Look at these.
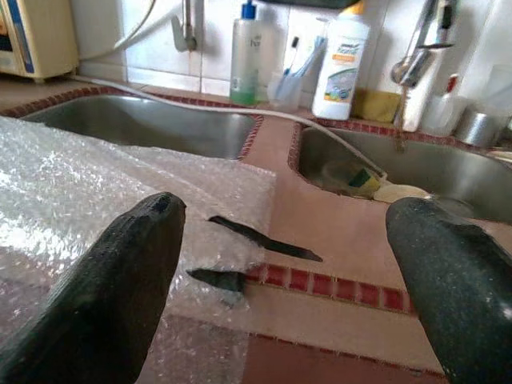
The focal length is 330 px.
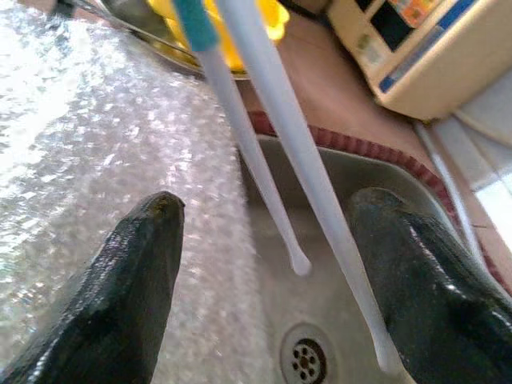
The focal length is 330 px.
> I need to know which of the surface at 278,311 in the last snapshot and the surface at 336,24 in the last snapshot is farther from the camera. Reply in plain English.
My answer is the surface at 336,24 in the last snapshot.
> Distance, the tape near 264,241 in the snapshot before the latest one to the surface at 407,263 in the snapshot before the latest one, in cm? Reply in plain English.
Somewhere around 21.2 centimetres.
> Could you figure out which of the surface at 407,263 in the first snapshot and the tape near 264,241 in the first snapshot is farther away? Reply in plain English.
the tape near 264,241 in the first snapshot
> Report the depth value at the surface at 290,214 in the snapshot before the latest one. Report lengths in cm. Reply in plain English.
The surface at 290,214 in the snapshot before the latest one sits about 35.0 centimetres away.
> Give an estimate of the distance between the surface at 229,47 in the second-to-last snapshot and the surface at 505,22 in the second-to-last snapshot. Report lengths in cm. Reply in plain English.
Around 56.4 centimetres.
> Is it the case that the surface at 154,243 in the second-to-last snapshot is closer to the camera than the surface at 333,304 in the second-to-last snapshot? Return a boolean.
True
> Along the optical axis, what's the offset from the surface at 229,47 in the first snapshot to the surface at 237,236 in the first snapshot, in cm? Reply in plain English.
-44.4 centimetres.
